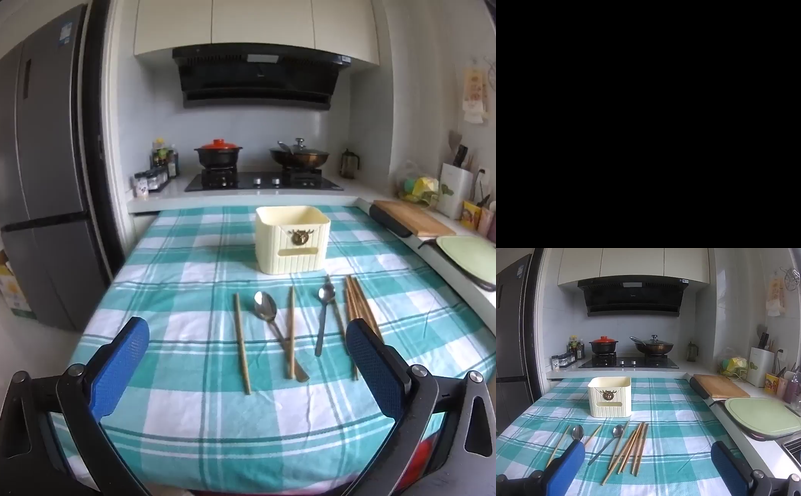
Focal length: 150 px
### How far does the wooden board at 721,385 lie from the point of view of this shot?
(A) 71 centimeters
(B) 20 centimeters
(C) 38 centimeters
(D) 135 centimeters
(A) 71 centimeters

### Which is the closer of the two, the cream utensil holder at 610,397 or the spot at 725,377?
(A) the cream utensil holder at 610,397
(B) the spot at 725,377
(A) the cream utensil holder at 610,397

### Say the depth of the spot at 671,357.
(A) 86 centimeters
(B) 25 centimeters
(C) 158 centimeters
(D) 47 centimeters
(C) 158 centimeters

